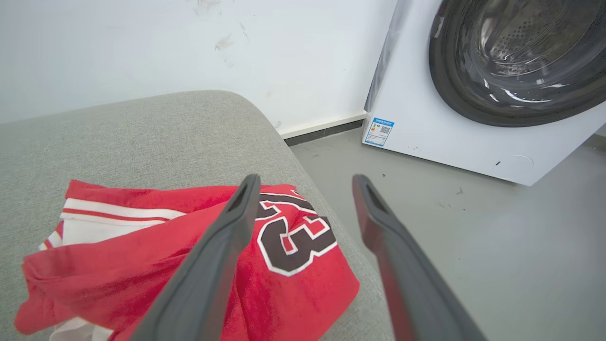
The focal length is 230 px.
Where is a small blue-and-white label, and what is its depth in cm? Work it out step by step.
Position in the image: (378, 131)
Opposite edges: (373, 145), (384, 120)
Apparent size = √((384 − 373)² + (145 − 120)²) = 27 px
Real size ≈ 10.6 cm
Distance from the camera = focal length × real size / apparent size = 230 × 10.6 / 27 = 90.3 cm
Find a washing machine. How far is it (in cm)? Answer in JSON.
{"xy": [426, 146], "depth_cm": 85.1}
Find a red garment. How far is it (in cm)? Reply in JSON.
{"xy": [141, 265], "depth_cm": 13.4}
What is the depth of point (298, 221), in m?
0.202
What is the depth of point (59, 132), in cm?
27.0
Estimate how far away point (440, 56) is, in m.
0.624
